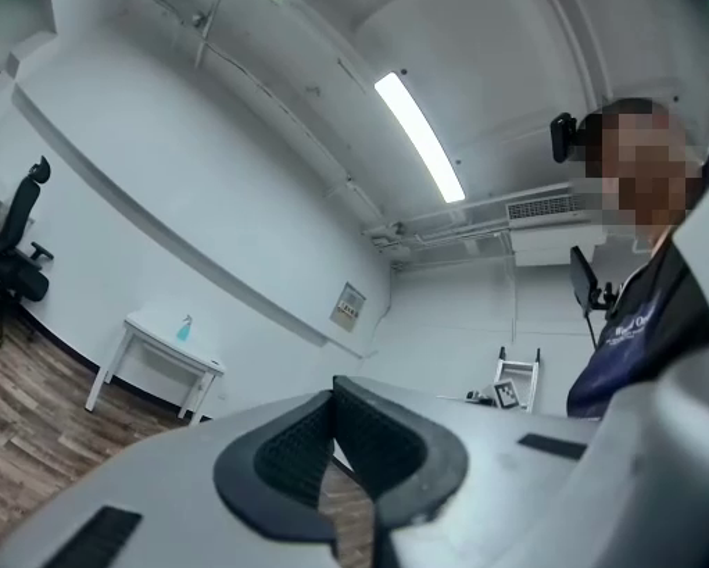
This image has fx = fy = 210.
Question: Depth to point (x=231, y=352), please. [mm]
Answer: 1806 mm

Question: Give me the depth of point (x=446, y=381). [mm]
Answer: 2101 mm

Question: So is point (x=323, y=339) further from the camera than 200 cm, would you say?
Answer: yes

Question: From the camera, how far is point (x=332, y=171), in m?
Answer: 2.310 m

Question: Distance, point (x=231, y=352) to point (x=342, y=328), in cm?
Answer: 134.9 cm

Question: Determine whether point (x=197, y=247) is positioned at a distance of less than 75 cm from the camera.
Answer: no

